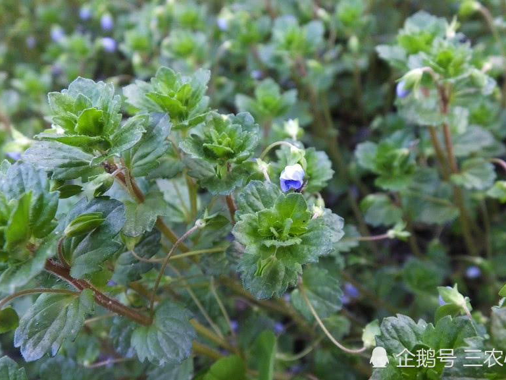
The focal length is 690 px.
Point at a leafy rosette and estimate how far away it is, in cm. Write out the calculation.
Position in the image: (84, 130)
Opposite edges: (38, 166), (120, 101)
Apparent size = sqrt((120 - 38)^2 + (166 - 101)^2) = 105 px
Actual size ≈ 1.8 cm
Distance = focal length * actual size / apparent size = 690 * 1.8 / 105 = 11.8 cm
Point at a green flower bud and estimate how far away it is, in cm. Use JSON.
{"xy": [83, 224], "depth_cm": 11.0}
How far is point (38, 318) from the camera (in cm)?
11.7
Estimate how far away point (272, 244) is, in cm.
11.1
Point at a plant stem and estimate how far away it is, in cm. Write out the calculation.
Position in the image: (97, 294)
Opposite edges: (45, 264), (148, 325)
Apparent size = sqrt((148 - 45)^2 + (325 - 264)^2) = 120 px
Actual size ≈ 2.1 cm
Distance = focal length * actual size / apparent size = 690 * 2.1 / 120 = 12.1 cm
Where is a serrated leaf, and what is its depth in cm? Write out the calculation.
Position in the image: (52, 323)
Opposite edges: (20, 348), (91, 291)
Apparent size = sqrt((91 - 20)^2 + (348 - 291)^2) = 91 px
Actual size ≈ 1.5 cm
Distance = focal length * actual size / apparent size = 690 * 1.5 / 91 = 11.4 cm
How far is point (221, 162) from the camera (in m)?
0.121
